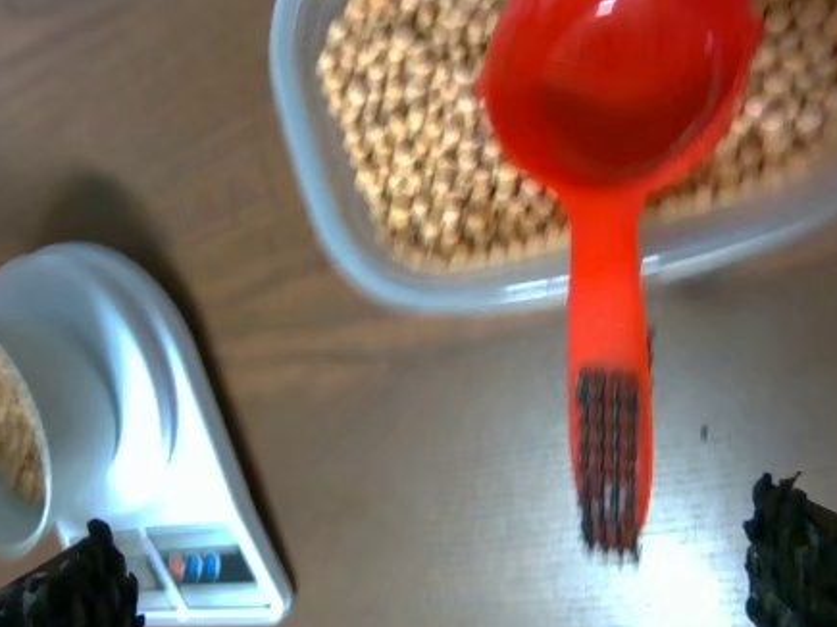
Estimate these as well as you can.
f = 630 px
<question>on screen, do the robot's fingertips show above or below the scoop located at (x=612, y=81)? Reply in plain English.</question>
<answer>In the image, the robot's fingertips are below the scoop located at (x=612, y=81).</answer>
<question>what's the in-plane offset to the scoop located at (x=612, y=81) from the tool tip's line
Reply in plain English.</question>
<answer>Needs 2.0 in right and 2.6 in up to point at the scoop located at (x=612, y=81).</answer>
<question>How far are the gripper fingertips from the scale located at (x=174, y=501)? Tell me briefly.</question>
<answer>Around 10.7 in, I'd say.</answer>
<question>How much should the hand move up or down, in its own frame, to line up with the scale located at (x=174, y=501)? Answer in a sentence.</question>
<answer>The gripper's vertical error to the scale located at (x=174, y=501), expressed in its own frame, is 5.6 in down.</answer>
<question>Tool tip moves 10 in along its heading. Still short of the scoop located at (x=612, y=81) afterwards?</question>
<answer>no</answer>
